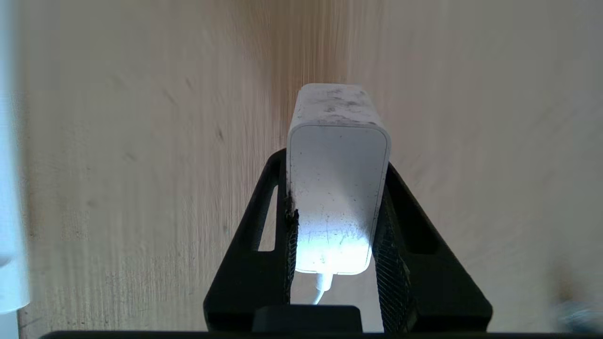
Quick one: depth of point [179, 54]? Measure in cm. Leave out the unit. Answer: 16.4
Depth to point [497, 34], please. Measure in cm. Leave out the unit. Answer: 15.6
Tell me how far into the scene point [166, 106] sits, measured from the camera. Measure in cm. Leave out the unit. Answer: 16.8
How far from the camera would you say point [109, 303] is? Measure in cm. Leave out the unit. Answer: 18.3
